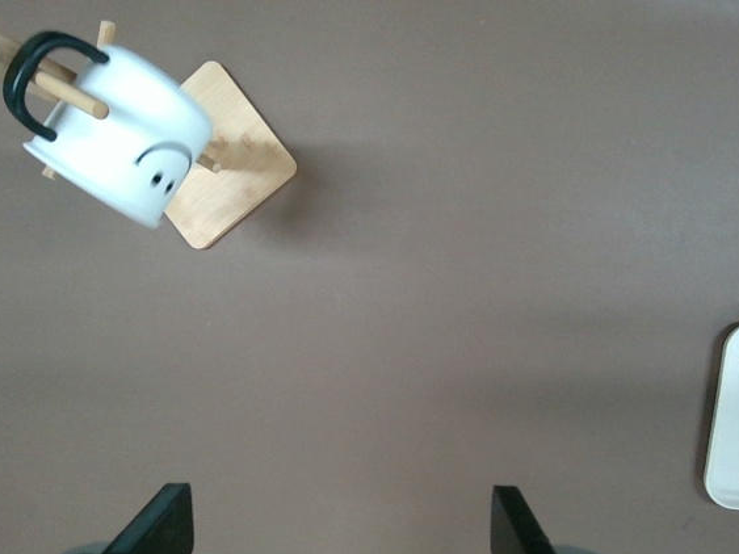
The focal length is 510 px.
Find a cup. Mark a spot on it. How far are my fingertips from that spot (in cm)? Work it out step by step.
Where the fingertips would meet: at (342, 512), depth ≈ 16.4 cm
Cup: at (129, 158), depth ≈ 32.0 cm
Ahead = object depth - fingertip depth = 32.0 - 16.4 = 15.6 cm
Right of the fingertips ≈ -14.5 cm
Down from the fingertips ≈ -16.5 cm
Total distance = √(ahead² + right² + down²) = √(15.6² + (-14.5)² + (-16.5)²) = 26.9 cm
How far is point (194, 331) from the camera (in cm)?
62.8
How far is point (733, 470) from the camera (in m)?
0.59
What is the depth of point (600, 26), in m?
0.55
